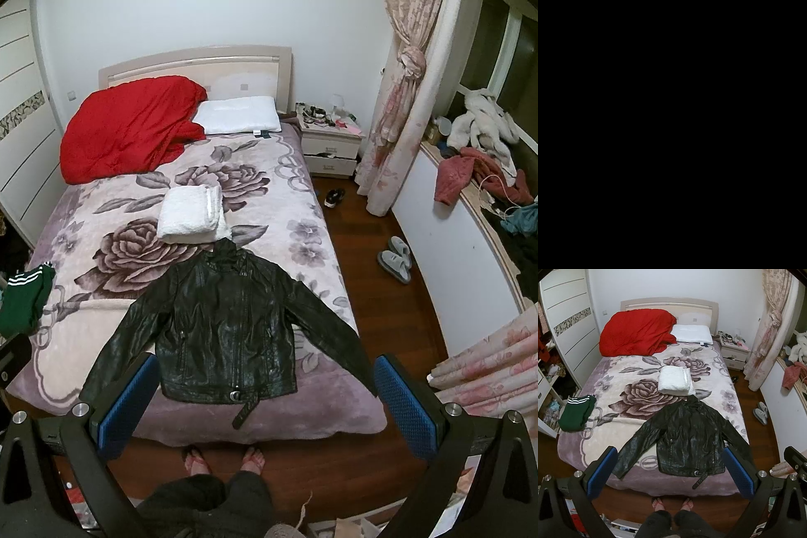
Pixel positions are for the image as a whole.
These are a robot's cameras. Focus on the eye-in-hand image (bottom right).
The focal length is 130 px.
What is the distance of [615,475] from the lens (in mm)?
577

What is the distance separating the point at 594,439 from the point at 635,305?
174.8 centimetres

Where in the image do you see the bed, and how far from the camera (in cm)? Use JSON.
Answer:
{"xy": [631, 477], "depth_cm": 57.8}

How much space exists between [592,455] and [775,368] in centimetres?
201.2

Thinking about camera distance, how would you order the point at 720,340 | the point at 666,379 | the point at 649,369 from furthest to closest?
the point at 720,340 > the point at 649,369 > the point at 666,379

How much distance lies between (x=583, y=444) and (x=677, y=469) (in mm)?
626

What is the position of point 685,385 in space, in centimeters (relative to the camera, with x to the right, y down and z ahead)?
(8.7, -12.1, 86.1)

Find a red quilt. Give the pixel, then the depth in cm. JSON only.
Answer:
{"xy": [635, 333], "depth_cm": 119.3}

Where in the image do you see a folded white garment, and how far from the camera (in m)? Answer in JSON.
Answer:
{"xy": [676, 381], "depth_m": 0.881}

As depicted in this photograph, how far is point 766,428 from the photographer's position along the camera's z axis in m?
1.231

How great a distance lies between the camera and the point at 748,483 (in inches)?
2.48

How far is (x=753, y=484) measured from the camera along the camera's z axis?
59mm

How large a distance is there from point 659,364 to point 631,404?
0.505 meters

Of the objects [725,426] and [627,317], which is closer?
[725,426]

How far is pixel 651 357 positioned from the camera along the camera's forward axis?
1220mm

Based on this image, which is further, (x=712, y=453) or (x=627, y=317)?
(x=627, y=317)

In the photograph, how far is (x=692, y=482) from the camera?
569mm

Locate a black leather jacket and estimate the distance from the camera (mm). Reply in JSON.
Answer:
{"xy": [689, 439], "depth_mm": 695}

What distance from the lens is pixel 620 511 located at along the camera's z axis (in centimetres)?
72.6

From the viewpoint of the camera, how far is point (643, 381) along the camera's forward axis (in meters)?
1.006

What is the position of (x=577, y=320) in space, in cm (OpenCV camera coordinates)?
(-127.4, -115.6, 107.0)
